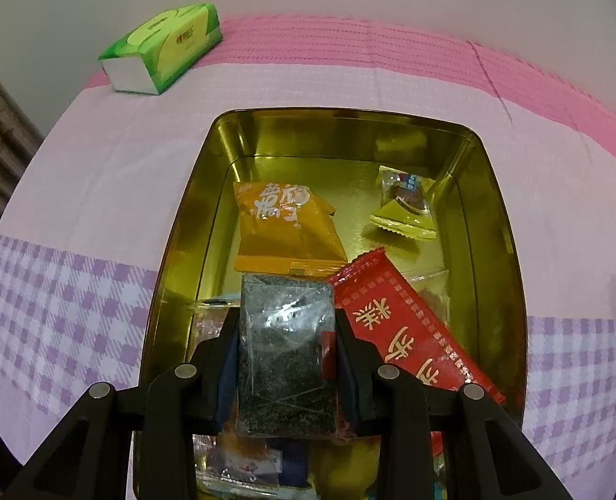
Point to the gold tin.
<359, 121>
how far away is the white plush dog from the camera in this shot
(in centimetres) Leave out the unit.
can't see any white plush dog
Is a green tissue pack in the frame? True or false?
true
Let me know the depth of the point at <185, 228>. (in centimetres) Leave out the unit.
14.5
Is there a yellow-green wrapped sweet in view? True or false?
true
